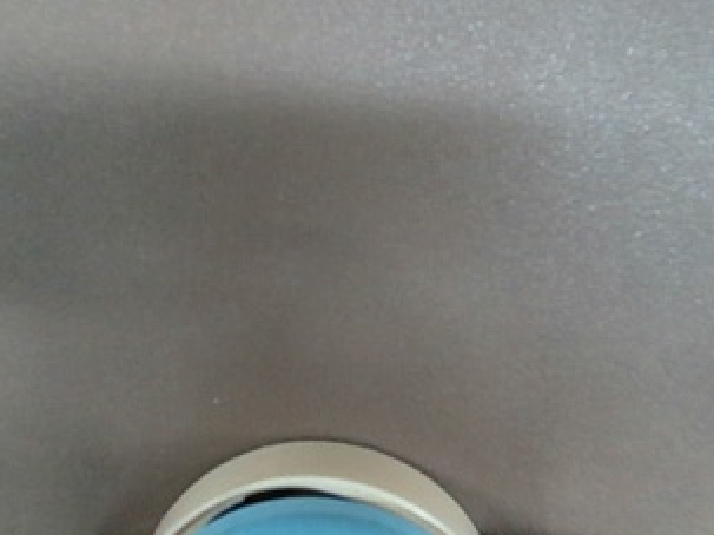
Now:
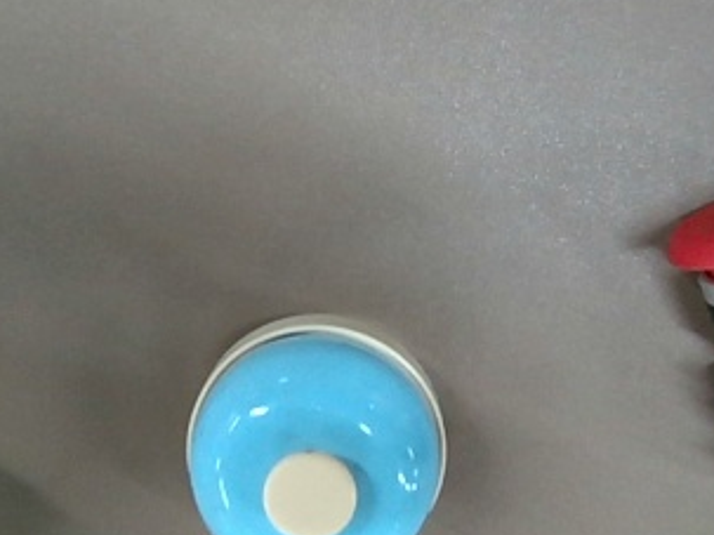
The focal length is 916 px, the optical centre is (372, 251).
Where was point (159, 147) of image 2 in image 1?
out of view
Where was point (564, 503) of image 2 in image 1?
out of view
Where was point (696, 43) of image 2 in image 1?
out of view
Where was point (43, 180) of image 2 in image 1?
out of view
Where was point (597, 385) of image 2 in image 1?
out of view
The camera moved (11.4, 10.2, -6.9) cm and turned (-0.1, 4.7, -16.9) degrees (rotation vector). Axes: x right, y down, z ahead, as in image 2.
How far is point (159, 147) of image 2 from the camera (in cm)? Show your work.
Same point in image 1: out of view, so can't triangulate
Estimated depth ≈ 22.4 cm
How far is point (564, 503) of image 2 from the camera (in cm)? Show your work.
Same point in image 1: out of view, so can't triangulate
Estimated depth ≈ 23.6 cm
